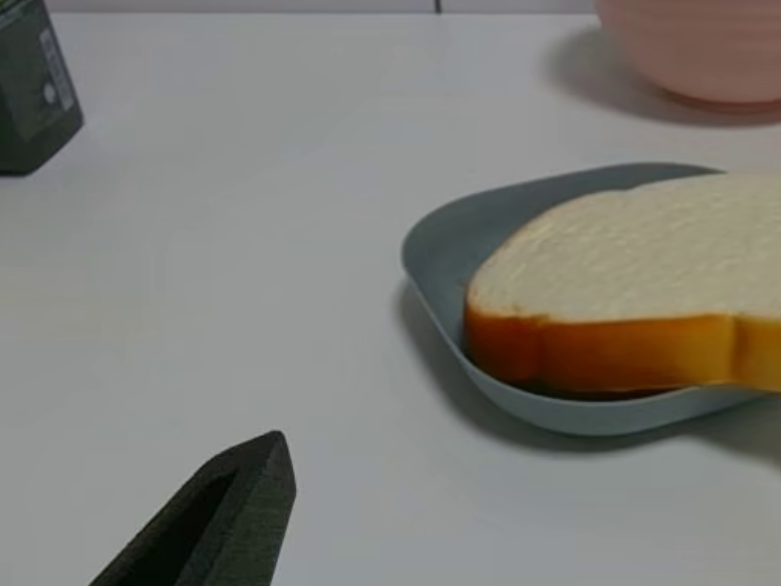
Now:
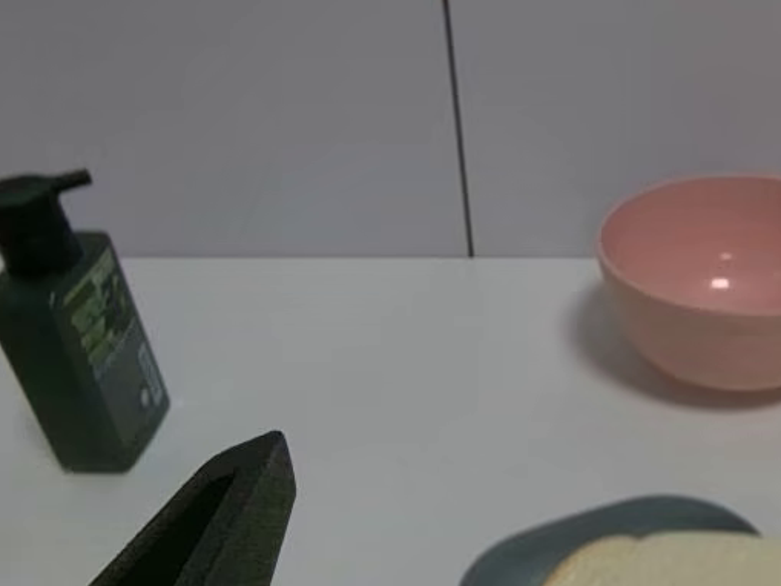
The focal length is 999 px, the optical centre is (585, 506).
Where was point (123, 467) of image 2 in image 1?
[23, 171]
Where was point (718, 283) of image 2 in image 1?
hidden
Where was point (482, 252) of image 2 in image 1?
[451, 8]
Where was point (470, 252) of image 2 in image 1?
[438, 8]
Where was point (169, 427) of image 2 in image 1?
[81, 147]
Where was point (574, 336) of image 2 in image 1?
[555, 73]
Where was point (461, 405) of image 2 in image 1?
[422, 125]
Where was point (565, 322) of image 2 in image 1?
[545, 63]
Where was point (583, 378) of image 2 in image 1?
[564, 103]
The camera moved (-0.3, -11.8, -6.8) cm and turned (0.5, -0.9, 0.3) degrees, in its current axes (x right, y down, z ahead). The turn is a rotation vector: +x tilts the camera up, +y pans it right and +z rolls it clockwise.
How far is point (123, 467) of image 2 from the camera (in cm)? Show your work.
Same point in image 1: (23, 171)
Lens distortion: small
Corrected for the turn = (23, 171) rotated by (-0.5, 0.9, -0.3) degrees = (43, 186)
Parallax in y = 186 - 467 = -281 px
Pixels from centre = 186 - 506 = -320 px
Depth = (focal length × move down - pixels from centre × move ahead) / parallax = (999 × (-11.8) - (-320) × (-6.8)) / (-281) = (-11788.2 - 2176) / (-281) = -13964.2 / (-281) = 49.7 cm
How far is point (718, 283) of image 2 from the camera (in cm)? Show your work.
Same point in image 1: hidden, so can't triangulate
Depth by eye ≈ 59.0 cm
